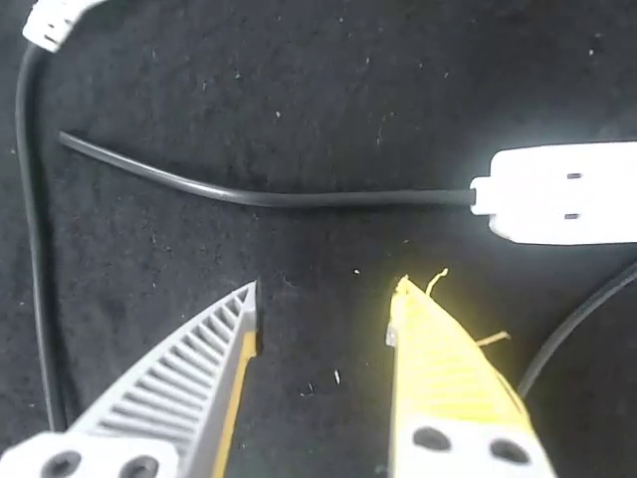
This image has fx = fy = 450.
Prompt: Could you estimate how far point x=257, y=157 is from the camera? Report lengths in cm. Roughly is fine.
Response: 15 centimetres, roughly.

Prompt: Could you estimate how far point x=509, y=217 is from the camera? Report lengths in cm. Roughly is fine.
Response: 14 centimetres, roughly.

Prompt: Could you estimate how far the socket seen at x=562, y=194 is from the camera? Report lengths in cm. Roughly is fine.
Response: 13 centimetres, roughly.

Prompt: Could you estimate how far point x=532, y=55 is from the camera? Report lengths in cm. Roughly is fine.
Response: 15 centimetres, roughly.

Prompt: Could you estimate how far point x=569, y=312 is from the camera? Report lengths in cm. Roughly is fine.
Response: 16 centimetres, roughly.

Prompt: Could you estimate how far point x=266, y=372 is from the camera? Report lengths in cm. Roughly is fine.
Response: 15 centimetres, roughly.

